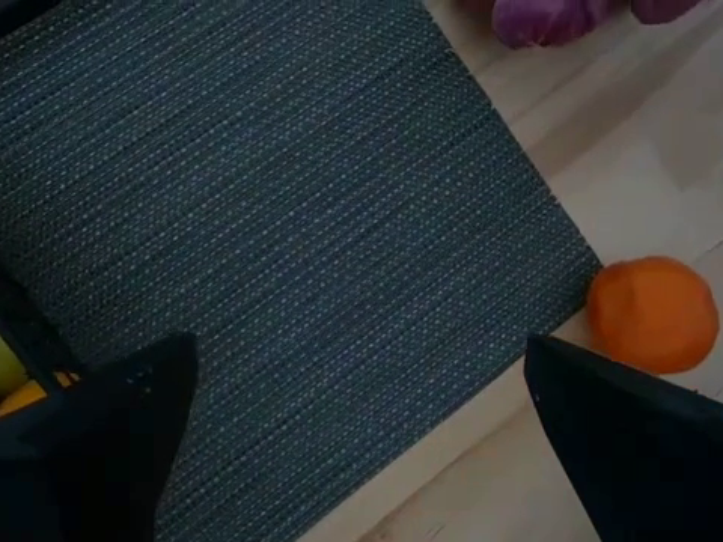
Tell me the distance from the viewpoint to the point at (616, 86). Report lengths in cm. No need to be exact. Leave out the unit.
37

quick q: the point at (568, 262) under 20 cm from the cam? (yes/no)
No.

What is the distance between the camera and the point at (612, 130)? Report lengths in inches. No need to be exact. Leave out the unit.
14

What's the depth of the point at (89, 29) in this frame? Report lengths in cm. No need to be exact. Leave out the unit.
29

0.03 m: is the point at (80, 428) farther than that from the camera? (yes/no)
Yes.

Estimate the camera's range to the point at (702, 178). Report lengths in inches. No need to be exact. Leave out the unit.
15

